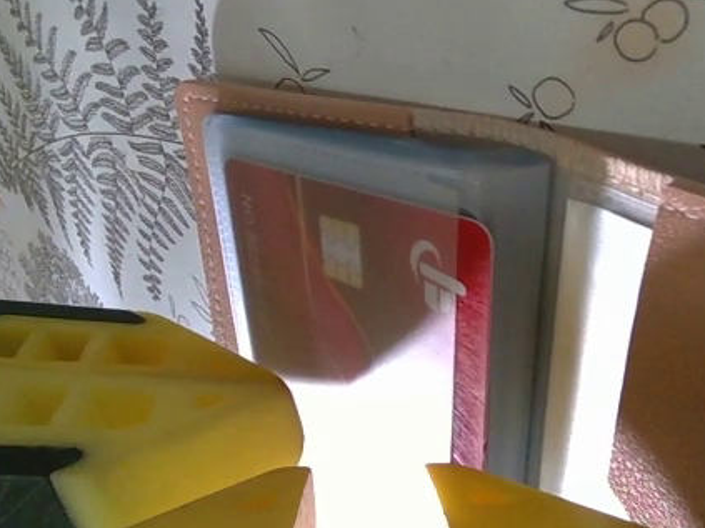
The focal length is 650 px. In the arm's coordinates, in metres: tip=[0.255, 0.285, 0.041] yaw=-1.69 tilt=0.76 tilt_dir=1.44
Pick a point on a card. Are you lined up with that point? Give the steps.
Card: pixel (357, 273)
Going straight down, the gripper lands at: (445, 432)
Gap right in the image ≈ -0.018 m
Gap up in the image ≈ 0.023 m
Image right, in the arm's axes = (cos(yaw), sin(yaw)) = (cos(-1.69), sin(-1.69)) = (-0.119, -0.993)
Image up, in the arm's axes = (-sin(yaw), cos(yaw)) = (0.993, -0.119)
Move = gap right × image right + gap up × image up = -0.018 × (-0.119, -0.993) + 0.023 × (0.993, -0.119) = (0.025, 0.015) m
New position = tip + move = (0.255, 0.285) + (0.025, 0.015) = (0.280, 0.300) m
Length of the move = √(0.025² + 0.015²) = 0.029 m
Lined up (within 0.02 m)? 0.029 ≥ 0.02, so no
